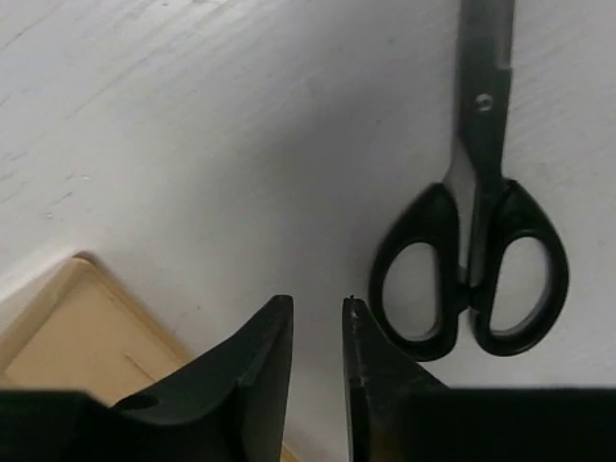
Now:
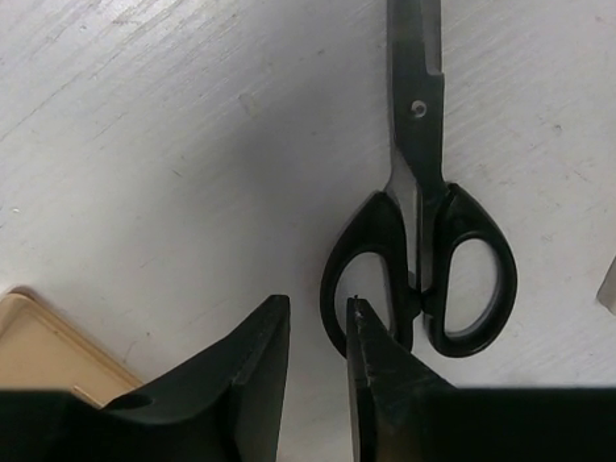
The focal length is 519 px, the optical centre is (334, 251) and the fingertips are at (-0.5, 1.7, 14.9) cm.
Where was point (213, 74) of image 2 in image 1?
[284, 56]
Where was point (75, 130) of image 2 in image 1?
[148, 104]
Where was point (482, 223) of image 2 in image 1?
[538, 221]
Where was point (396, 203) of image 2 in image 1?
[453, 195]
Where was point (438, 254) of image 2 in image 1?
[491, 250]
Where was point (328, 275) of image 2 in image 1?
[378, 264]
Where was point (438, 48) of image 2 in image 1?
[509, 41]
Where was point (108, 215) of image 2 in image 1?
[171, 188]
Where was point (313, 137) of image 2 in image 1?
[377, 124]
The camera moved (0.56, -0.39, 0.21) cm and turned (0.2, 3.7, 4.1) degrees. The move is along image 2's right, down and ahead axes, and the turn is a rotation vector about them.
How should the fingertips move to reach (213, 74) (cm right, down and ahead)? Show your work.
Match in image 1: (284, 56)
Lens distortion: small
Corrected for the turn = (284, 56) rotated by (-0.2, -3.7, -4.1) degrees = (236, 62)
Parallax in x = 236 - 213 = 23 px
Pixels from centre = 236 - 334 = -98 px
Depth = (focal length · move right - pixels from centre · move ahead) / parallax = (519 · 0.56 - (-98) · 0.21) / 23 = (290.64 - (-20.58)) / 23 = 311.22 / 23 = 13.5 cm
Right of the camera = (x - centre x) · depth / focal length = (213 - 334) · 13.5 / 519 = -3.1 cm
Down from the camera = (y - centre y) · depth / focal length = (74 - 251) · 13.5 / 519 = -4.6 cm
Offset = (right, down, depth) - fingertips = (-3.1, -4.6, 13.5) - (-0.5, 1.7, 14.9) = (-2.6, -6.3, -1.4) cm
Between the fingers? no
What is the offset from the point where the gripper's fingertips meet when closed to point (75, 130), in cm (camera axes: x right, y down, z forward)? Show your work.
Match in image 1: (148, 104)
Lens distortion: small
Corrected for the turn = (148, 104) rotated by (-0.2, -3.7, -4.1) degrees = (99, 117)
Parallax in x = 99 - 75 = 24 px
Pixels from centre = 99 - 334 = -235 px
Depth = (focal length · move right - pixels from centre · move ahead) / parallax = (519 · 0.56 - (-235) · 0.21) / 24 = (290.64 - (-49.35)) / 24 = 339.99 / 24 = 14.2 cm
Right of the camera = (x - centre x) · depth / focal length = (75 - 334) · 14.2 / 519 = -7.1 cm
Down from the camera = (y - centre y) · depth / focal length = (130 - 251) · 14.2 / 519 = -3.3 cm
Offset = (right, down, depth) - fingertips = (-7.1, -3.3, 14.2) - (-0.5, 1.7, 14.9) = (-6.6, -5.0, -0.7) cm
Between the fingers? no
